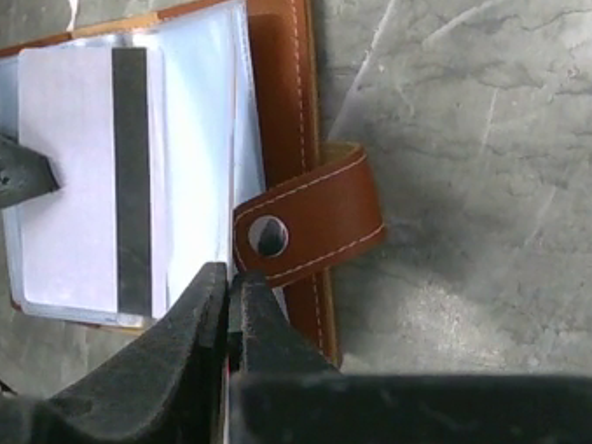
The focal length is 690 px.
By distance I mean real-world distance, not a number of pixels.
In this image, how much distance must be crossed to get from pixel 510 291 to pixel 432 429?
12.5cm

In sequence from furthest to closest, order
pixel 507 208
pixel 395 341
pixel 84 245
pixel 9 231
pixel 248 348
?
pixel 9 231, pixel 84 245, pixel 395 341, pixel 507 208, pixel 248 348

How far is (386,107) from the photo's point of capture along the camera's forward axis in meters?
0.164

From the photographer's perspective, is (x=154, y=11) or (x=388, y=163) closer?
(x=388, y=163)

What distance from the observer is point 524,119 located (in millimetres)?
144

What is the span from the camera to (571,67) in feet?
0.448

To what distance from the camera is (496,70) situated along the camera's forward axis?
146 mm

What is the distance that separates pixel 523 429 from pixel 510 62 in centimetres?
12.3

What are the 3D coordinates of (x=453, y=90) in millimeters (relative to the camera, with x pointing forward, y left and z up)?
(152, -35, 29)

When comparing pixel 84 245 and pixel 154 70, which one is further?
pixel 84 245

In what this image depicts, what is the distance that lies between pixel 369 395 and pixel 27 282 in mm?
223

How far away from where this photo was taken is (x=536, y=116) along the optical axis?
142 mm

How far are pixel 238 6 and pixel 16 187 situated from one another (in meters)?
0.101

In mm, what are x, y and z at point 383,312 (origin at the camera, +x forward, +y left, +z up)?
(173, -21, -22)

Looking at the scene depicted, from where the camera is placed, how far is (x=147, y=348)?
9.7 centimetres

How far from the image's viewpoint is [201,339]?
0.101 m

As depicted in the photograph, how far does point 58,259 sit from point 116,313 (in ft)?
0.095

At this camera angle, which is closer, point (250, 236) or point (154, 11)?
point (250, 236)

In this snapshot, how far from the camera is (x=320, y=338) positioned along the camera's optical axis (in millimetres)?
177

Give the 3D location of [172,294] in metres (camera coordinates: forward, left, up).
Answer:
(0.203, 0.037, -0.021)

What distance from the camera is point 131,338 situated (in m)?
0.240

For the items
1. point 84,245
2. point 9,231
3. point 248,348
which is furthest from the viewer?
point 9,231

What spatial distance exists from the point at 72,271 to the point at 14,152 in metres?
0.043
